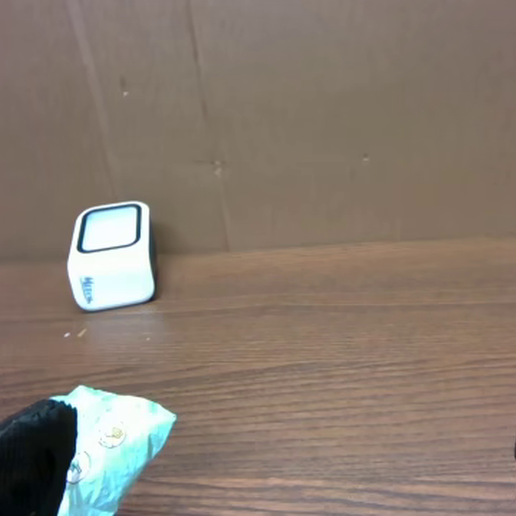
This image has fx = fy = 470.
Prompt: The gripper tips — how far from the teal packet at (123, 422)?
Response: 143 millimeters.

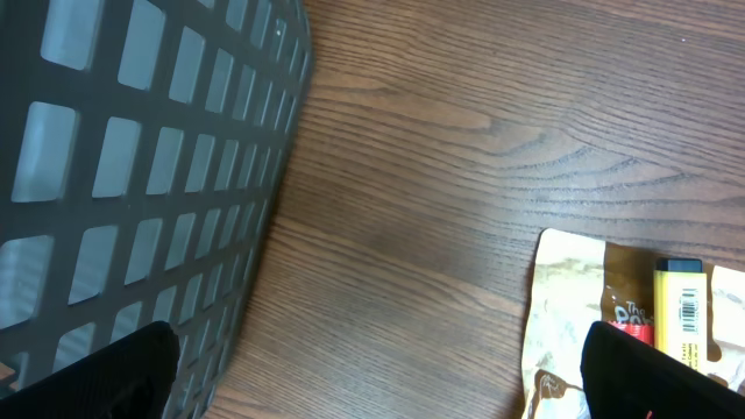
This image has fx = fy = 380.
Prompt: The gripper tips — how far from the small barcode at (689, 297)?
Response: 226 millimeters.

